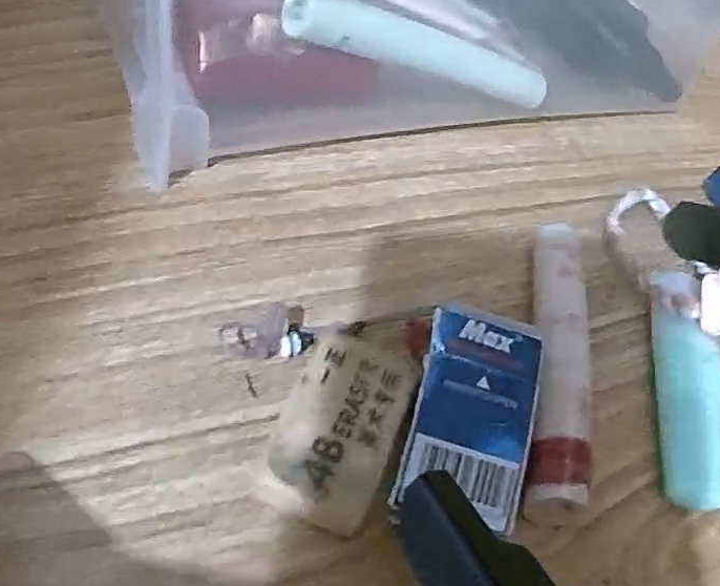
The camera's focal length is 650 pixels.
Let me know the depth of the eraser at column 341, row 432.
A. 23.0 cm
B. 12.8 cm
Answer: B. 12.8 cm
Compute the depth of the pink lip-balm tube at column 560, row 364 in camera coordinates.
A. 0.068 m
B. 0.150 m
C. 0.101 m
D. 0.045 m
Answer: B. 0.150 m
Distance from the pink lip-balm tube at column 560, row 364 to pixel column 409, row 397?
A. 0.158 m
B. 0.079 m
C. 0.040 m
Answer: C. 0.040 m
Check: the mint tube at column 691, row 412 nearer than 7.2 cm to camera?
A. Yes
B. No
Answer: B. No
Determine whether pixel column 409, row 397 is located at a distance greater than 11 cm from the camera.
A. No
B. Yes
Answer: B. Yes
